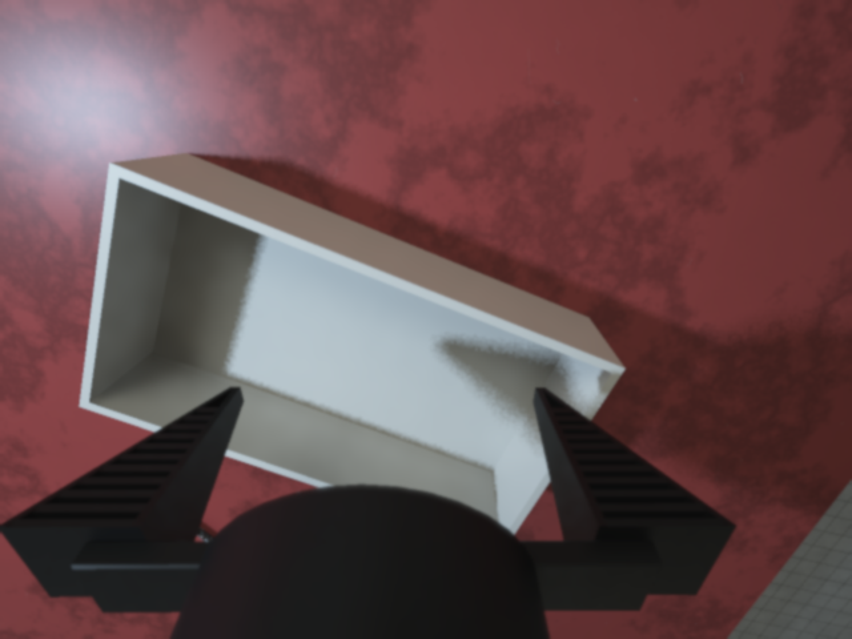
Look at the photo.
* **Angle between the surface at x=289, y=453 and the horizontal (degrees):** 90
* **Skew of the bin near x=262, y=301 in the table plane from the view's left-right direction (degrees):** 22
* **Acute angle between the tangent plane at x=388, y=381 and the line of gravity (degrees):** 90
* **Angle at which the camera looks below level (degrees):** 67
